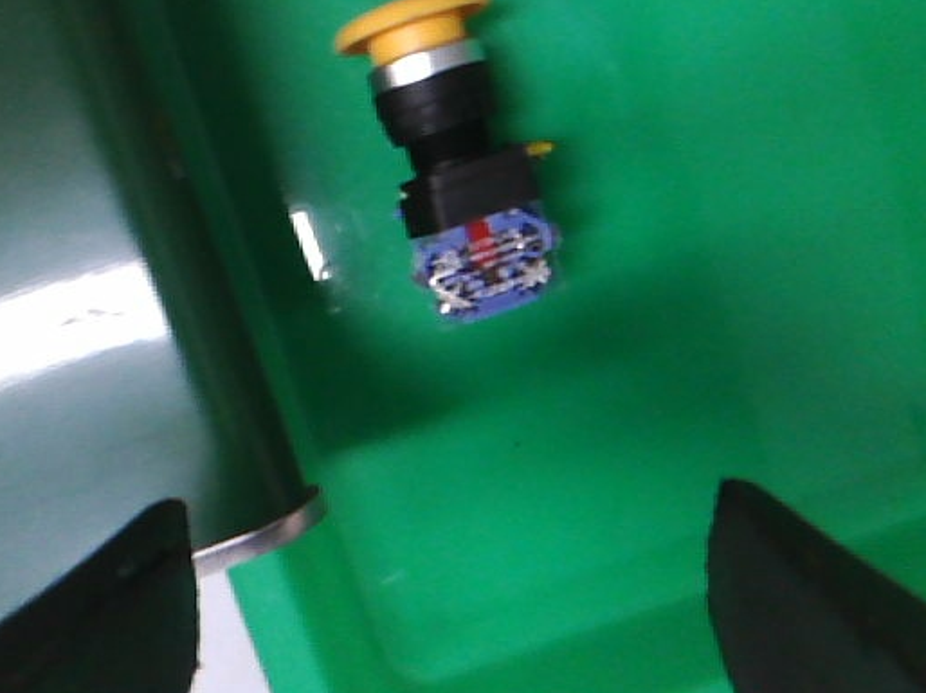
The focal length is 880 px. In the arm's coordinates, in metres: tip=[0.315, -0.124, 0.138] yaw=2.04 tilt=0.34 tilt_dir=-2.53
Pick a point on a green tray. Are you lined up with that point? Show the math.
Green tray: at (777, 90)
Where the gripper would land: (479, 424)
Gap right in the picture ≈ 0.083 m
Gap up in the picture ≈ 0.089 m
Picture right, in the arm's axes = (cos(yaw), sin(yaw)) = (cos(2.04), sin(2.04)) = (-0.452, 0.892)
Picture up, in the arm's axes = (-sin(yaw), cos(yaw)) = (-0.892, -0.452)
Move = gap right × picture right + gap up × picture up = 0.083 × (-0.452, 0.892) + 0.089 × (-0.892, -0.452) = (-0.117, 0.034) m
Goal = tip + move = (0.315, -0.124) + (-0.117, 0.034) = (0.198, -0.090) m
Length of the move = √((-0.117)² + 0.034²) = 0.122 m
Lined up (within 0.02 m)? 0.122 ≥ 0.02, so no
